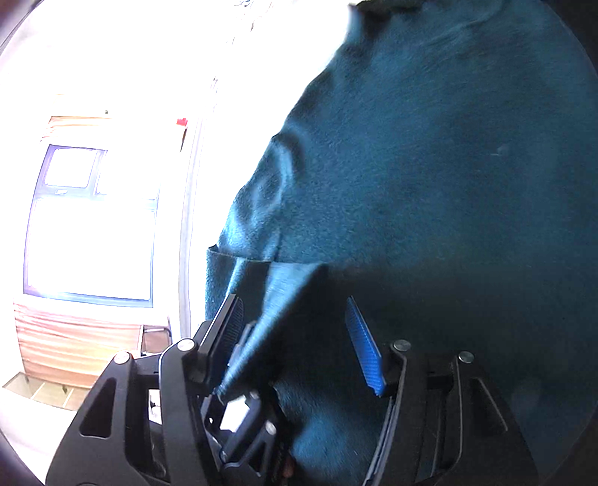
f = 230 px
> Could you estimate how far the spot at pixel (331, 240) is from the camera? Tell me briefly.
That's 6.1 inches.
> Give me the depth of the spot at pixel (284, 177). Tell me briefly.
Its depth is about 8.0 inches.
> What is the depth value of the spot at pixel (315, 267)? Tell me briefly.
Close to 6.2 inches.
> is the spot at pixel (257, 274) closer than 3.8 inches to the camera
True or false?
False
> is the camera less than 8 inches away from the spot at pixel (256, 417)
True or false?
True
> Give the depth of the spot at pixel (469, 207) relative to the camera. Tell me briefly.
About 3.2 inches from the camera.
